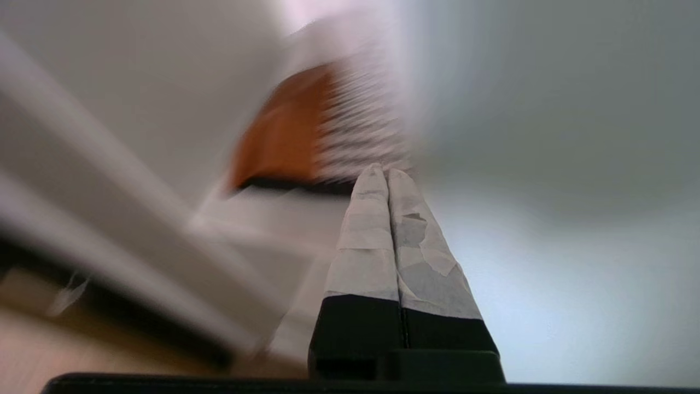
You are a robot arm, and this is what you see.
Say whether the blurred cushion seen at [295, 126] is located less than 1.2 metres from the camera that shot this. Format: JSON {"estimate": true}
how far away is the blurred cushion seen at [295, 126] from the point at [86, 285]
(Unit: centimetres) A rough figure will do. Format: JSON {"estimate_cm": 50}
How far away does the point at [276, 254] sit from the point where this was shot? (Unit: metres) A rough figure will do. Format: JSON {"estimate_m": 0.90}
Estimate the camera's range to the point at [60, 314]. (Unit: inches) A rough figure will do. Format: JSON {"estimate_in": 24}
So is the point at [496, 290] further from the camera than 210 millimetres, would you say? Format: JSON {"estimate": true}
